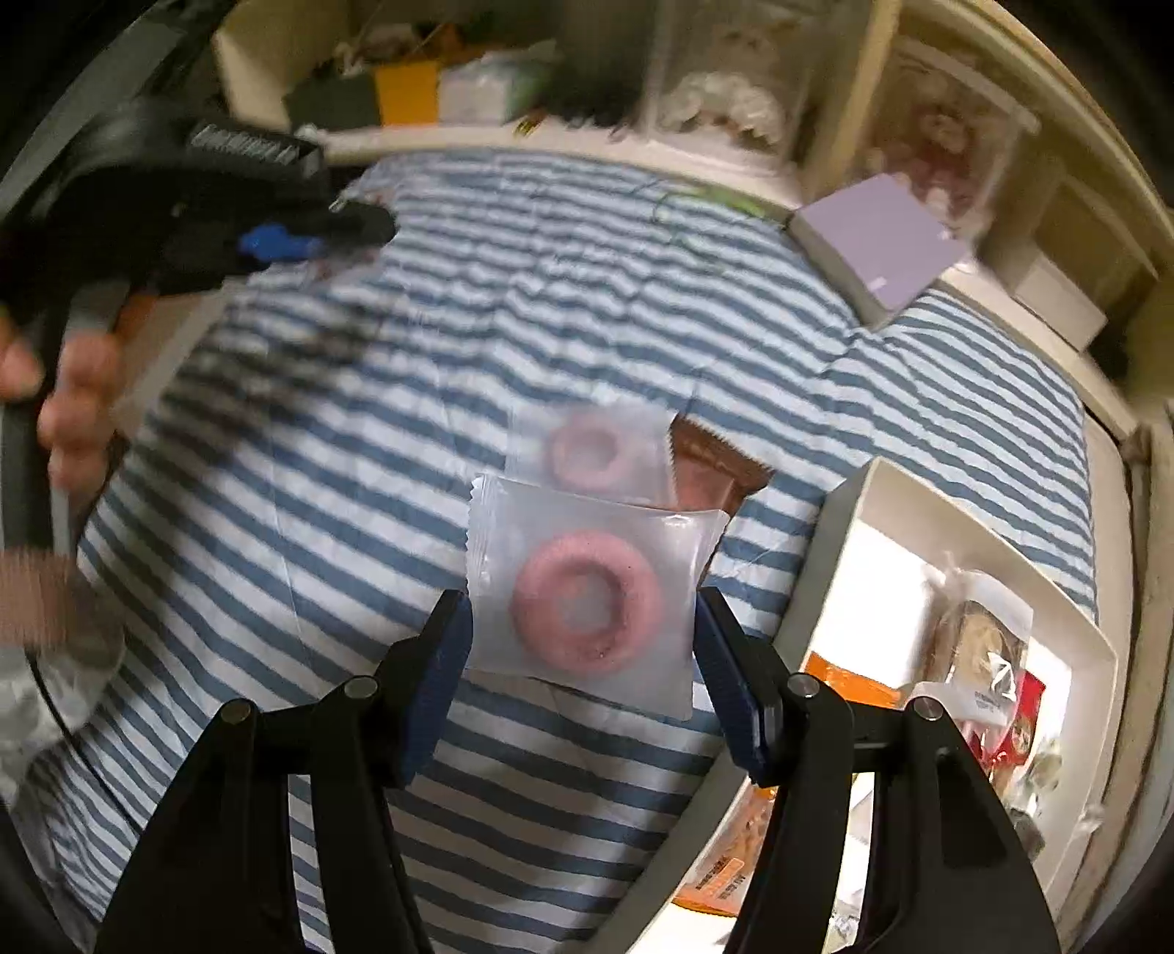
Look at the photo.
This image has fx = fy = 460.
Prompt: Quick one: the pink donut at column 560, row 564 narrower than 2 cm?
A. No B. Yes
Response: A.

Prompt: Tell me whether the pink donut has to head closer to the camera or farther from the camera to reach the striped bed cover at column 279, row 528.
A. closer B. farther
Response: B.

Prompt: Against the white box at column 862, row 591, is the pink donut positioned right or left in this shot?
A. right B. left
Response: B.

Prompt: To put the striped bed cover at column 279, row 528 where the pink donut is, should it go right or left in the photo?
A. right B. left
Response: A.

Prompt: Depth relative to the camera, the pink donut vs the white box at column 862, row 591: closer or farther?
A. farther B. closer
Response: B.

